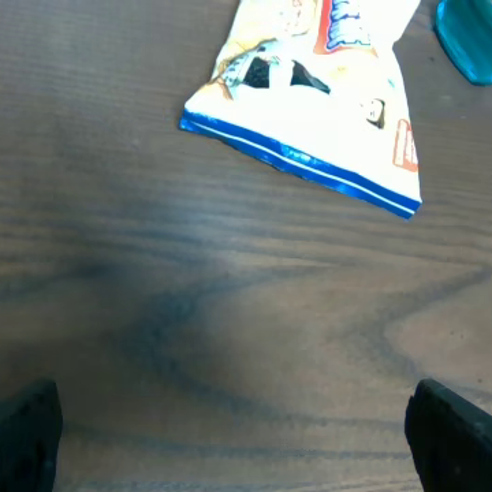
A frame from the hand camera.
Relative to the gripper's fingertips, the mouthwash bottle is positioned 7 inches to the right, 3 inches up and 11 inches forward.
